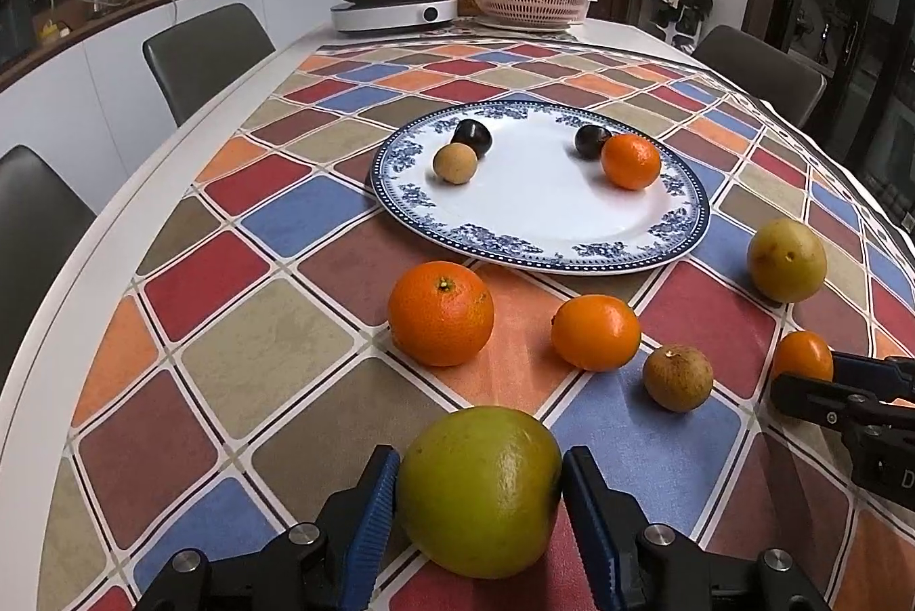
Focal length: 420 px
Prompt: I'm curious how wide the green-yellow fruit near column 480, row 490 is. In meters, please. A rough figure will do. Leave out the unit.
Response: 0.04

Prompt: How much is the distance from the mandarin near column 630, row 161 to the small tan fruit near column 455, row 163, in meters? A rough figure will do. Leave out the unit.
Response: 0.11

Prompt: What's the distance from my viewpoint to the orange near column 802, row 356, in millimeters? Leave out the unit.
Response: 145

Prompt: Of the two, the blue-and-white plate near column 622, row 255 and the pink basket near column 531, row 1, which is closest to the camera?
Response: blue-and-white plate

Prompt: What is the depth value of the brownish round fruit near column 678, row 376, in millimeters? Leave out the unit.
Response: 141

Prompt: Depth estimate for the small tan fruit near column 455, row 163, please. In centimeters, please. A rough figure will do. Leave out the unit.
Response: 23

